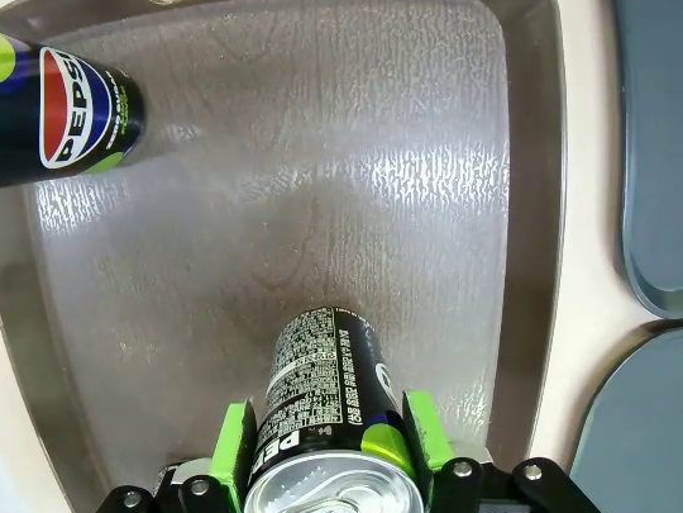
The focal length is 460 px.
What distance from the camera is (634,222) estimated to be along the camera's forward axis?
22.0 cm

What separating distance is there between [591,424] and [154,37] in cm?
33.3

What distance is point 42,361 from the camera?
0.713 ft

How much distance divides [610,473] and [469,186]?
24.2 cm

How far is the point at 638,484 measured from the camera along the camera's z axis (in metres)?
0.278

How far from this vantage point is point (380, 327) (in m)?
0.227

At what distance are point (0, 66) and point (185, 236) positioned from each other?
128 millimetres

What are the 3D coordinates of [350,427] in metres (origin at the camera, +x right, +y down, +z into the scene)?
(0.003, 0.043, 0.111)

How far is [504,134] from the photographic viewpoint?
0.671ft

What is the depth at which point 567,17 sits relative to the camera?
0.628ft

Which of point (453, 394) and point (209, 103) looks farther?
point (453, 394)

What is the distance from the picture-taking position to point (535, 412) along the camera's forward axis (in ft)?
0.719

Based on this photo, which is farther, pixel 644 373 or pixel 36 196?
pixel 644 373

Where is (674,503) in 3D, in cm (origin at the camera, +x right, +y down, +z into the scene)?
(30.8, 21.5, 29.3)

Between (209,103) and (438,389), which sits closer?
(209,103)

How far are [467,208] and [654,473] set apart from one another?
10.96 inches

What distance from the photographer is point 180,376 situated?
0.756 feet

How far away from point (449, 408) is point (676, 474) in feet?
0.803

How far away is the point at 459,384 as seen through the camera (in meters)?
0.238

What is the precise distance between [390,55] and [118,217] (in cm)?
15.0

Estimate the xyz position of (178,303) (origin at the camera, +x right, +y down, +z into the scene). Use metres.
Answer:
(-0.082, 0.023, 0.219)
